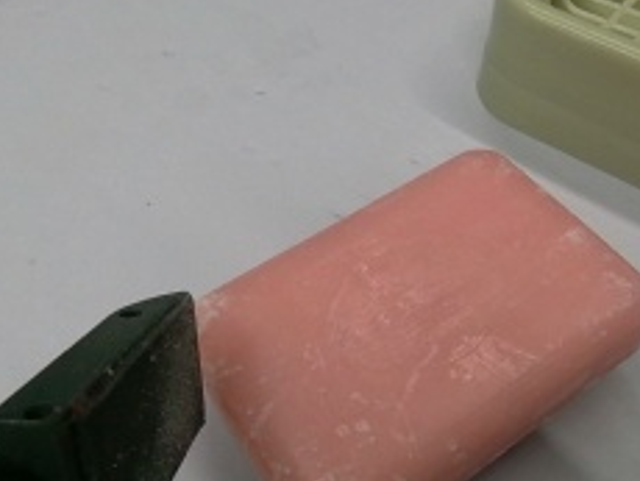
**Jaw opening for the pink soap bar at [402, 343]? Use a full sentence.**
The real width of the pink soap bar at [402, 343] is roughly 51 millimetres.

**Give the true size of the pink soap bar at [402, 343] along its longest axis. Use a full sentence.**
In real life, the pink soap bar at [402, 343] is about 73 millimetres long.

